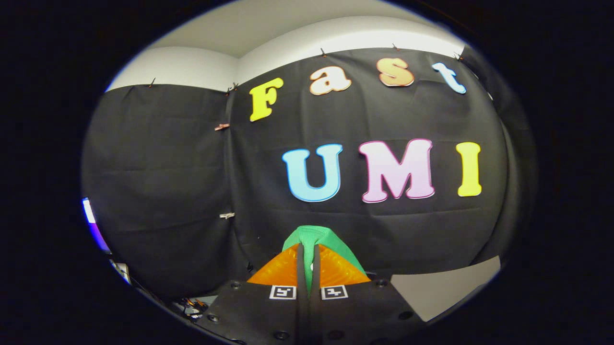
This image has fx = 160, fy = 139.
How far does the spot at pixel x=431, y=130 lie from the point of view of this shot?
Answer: 554 mm
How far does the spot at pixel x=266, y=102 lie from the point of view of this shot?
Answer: 911 mm
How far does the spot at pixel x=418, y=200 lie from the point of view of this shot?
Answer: 602 mm
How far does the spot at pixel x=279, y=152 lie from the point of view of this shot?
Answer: 876 mm
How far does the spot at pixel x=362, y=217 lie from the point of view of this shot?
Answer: 709 mm
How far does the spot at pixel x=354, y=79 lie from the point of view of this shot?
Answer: 680 mm
